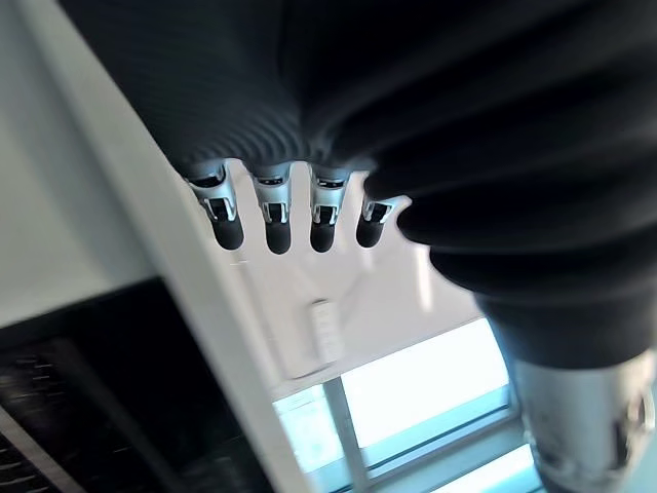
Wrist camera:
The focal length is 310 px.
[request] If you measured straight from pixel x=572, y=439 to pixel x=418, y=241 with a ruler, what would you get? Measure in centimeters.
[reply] 12.5 cm.
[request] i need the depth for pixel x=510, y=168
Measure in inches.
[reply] 2.4 in.
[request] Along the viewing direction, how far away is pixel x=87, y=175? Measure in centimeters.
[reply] 17.3 cm.
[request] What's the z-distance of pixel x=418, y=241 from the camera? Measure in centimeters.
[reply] 8.2 cm.
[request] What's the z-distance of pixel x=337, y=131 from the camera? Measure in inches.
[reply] 2.7 in.
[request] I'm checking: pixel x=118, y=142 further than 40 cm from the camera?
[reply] No.
